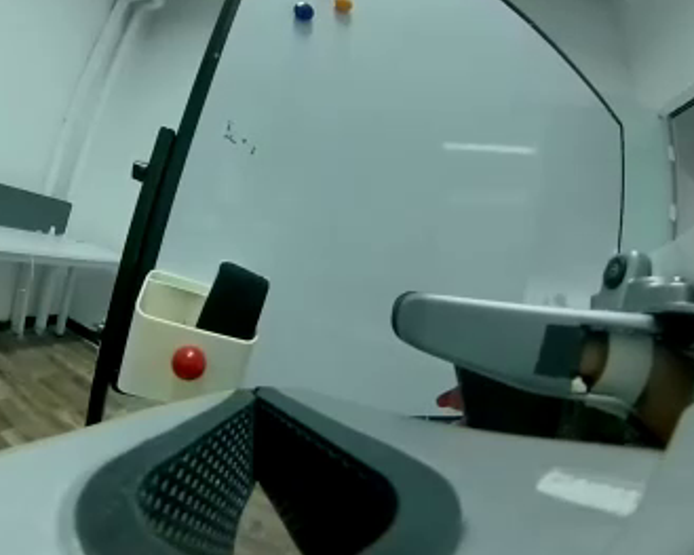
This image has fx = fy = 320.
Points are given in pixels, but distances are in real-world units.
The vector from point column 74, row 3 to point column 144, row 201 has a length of 2.358 m.
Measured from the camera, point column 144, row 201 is 0.298 m away.
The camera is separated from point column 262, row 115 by 0.358 m.
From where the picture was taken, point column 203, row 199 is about 0.339 m away.
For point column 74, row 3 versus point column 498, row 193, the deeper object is point column 74, row 3.
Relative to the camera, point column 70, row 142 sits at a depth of 1.521 m.
